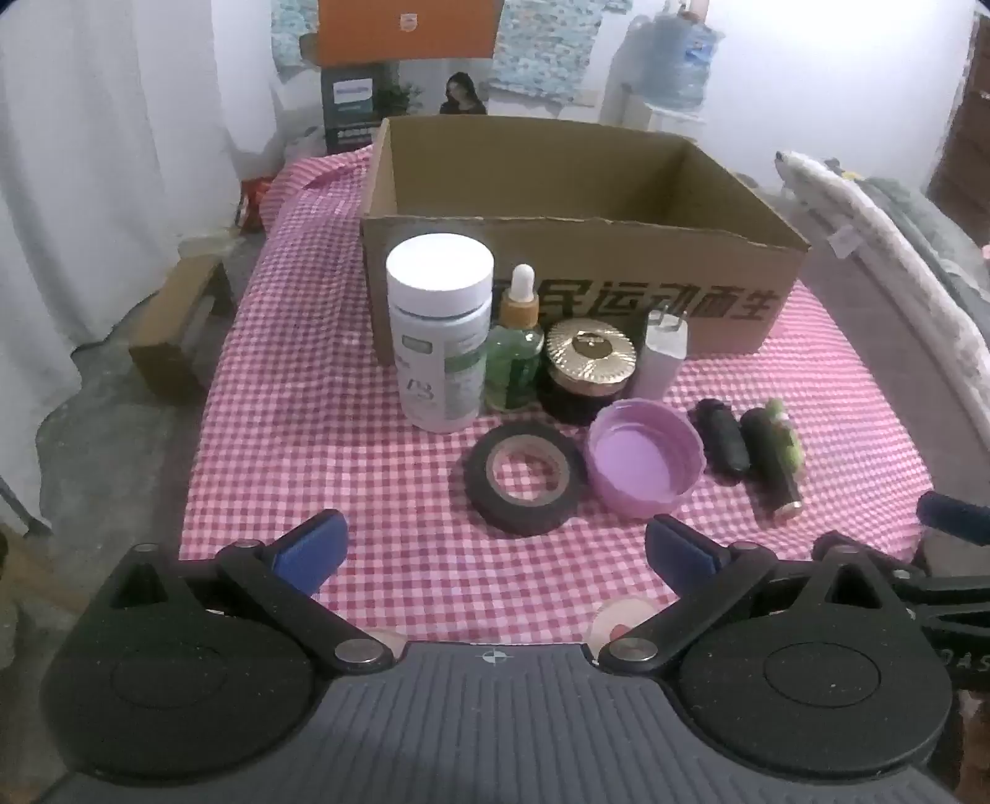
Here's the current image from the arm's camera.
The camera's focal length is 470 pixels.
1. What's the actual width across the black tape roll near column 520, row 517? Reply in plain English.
The span of the black tape roll near column 520, row 517 from edge to edge is 64 millimeters.
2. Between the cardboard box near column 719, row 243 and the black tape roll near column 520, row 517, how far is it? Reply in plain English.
From the black tape roll near column 520, row 517 to the cardboard box near column 719, row 243 it is 202 millimeters.
